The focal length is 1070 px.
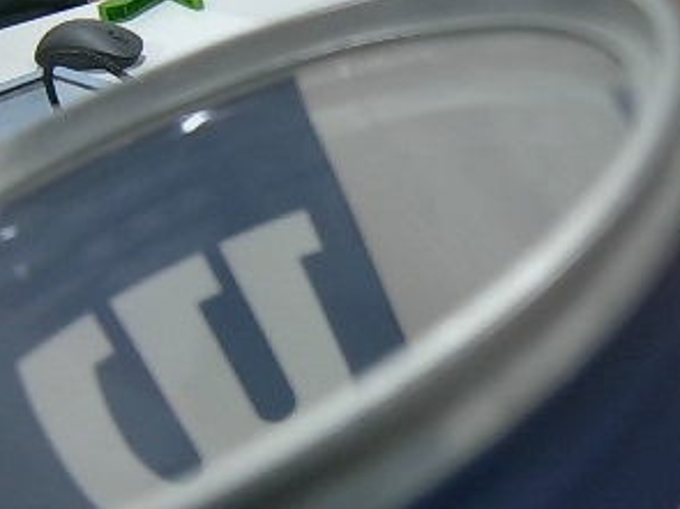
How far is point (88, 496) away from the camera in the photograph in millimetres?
148

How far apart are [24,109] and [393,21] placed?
78.7 centimetres

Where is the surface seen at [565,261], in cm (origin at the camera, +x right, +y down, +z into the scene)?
(2.2, 0.1, 10.3)

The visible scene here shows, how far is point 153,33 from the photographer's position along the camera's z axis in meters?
1.211

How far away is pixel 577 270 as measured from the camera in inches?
4.05

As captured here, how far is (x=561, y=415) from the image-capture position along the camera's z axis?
99mm

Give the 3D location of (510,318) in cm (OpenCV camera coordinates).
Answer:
(1.6, 0.6, 9.7)

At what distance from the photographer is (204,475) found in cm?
8.6

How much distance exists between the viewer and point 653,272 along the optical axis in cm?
11.6

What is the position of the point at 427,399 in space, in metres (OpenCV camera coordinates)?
(0.007, 0.012, 0.090)

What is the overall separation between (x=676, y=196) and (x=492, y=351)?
58mm

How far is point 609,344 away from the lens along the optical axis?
0.105 meters

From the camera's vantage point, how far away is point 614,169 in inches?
4.88

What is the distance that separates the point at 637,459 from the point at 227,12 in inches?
47.22

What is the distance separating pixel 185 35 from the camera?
119.1cm
